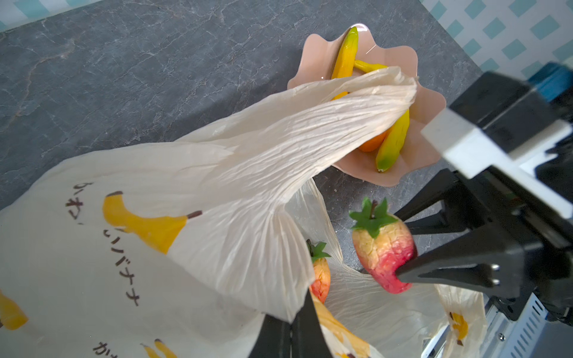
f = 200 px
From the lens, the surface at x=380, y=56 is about 35.0 centimeters away.
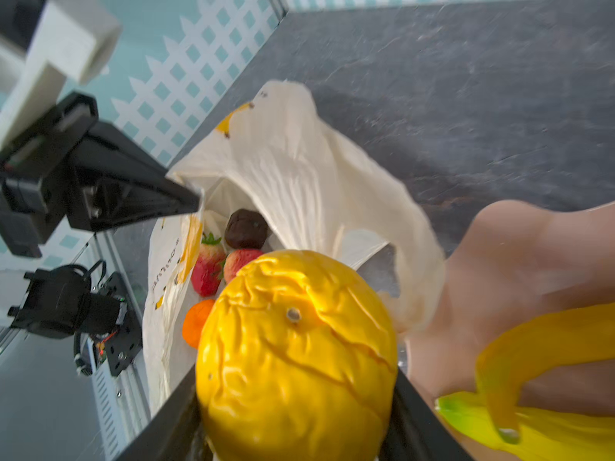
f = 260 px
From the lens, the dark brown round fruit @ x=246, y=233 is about 36.6 centimeters away.
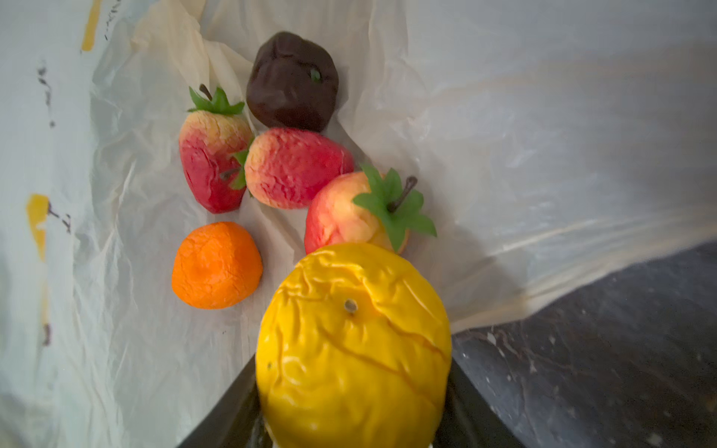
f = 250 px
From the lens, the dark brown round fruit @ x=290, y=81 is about 15.9 centimeters away.
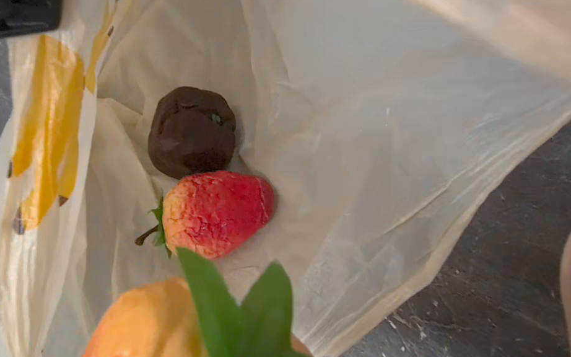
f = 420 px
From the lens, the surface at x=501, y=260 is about 24.0 centimeters away.
